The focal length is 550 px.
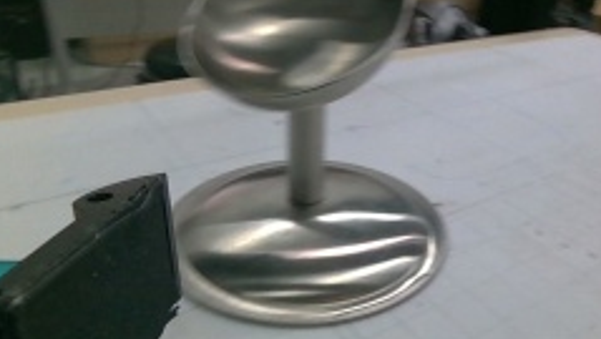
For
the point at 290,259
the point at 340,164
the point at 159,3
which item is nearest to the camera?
the point at 290,259

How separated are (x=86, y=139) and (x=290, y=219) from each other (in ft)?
0.614

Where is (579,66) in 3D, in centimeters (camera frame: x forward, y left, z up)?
(57.1, -31.1, 11.6)

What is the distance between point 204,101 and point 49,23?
5.504ft

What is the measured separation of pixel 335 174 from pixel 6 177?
0.191 m

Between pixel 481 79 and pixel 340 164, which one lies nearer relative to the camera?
pixel 340 164

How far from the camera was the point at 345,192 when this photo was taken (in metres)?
0.301

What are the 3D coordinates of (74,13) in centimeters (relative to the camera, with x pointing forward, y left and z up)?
(192.1, 73.4, 51.4)

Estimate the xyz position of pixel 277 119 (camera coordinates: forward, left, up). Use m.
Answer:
(0.424, 0.016, 0.038)

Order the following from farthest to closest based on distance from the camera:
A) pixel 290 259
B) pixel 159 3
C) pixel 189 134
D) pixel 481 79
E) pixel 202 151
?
1. pixel 159 3
2. pixel 481 79
3. pixel 189 134
4. pixel 202 151
5. pixel 290 259

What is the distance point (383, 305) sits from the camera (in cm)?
23.7

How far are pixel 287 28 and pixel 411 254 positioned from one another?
4.76 inches

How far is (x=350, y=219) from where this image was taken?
0.279 metres

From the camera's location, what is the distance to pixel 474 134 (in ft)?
1.317

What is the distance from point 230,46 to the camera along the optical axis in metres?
0.237

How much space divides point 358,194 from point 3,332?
0.251m

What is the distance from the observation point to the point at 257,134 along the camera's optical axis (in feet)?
1.307

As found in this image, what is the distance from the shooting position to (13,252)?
0.912 feet

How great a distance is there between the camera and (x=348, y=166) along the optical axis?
13.54 inches

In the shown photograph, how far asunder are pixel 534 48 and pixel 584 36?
0.431 feet

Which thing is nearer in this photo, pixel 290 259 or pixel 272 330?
pixel 272 330

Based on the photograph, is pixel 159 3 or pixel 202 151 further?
pixel 159 3

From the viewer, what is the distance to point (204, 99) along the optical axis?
0.462 metres
